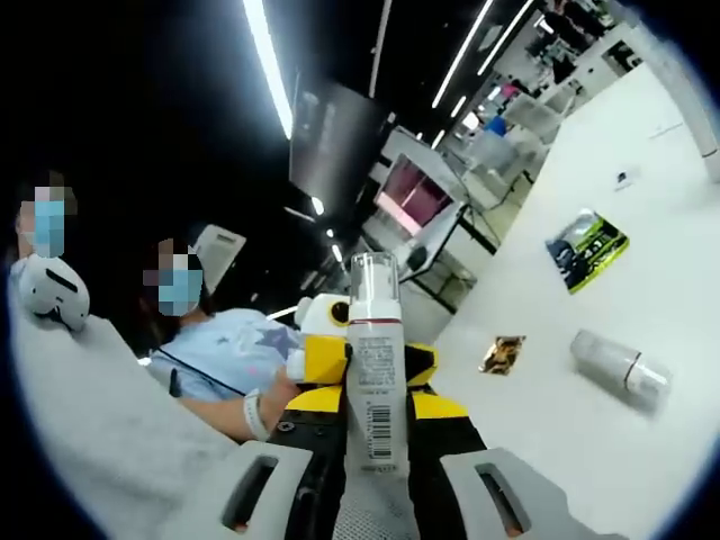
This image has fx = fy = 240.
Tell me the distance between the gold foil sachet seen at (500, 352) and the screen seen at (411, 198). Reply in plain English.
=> Going straight from the gold foil sachet seen at (500, 352) to the screen seen at (411, 198) covers 61.0 centimetres.
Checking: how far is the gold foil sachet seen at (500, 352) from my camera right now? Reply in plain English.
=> In this image, the depth of the gold foil sachet seen at (500, 352) is roughly 29.9 centimetres.
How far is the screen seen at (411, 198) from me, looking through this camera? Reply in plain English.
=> The distance from the camera to the screen seen at (411, 198) is 76.9 centimetres.
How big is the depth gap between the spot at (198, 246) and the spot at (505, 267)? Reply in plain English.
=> Seen from the camera, the spot at (198, 246) lies further off than the spot at (505, 267) by about 153.8 centimetres.
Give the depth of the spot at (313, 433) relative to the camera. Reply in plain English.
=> The distance from the camera to the spot at (313, 433) is 6.9 centimetres.
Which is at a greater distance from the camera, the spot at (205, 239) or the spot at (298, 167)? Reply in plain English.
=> Comparing how far the spot at (205, 239) and the spot at (298, 167) are from the camera, the farther is the spot at (205, 239).
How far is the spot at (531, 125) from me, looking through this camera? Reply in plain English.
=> The picture puts the spot at (531, 125) at a depth of 126.6 centimetres.
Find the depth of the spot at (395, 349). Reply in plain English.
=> The camera sees the spot at (395, 349) at a depth of 10.4 centimetres.
